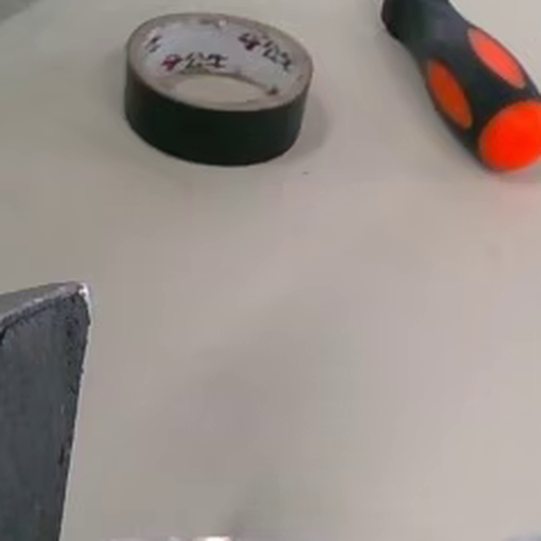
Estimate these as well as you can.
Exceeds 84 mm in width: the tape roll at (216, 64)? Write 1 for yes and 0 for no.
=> 0
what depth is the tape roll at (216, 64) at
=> I'd estimate 11 in.
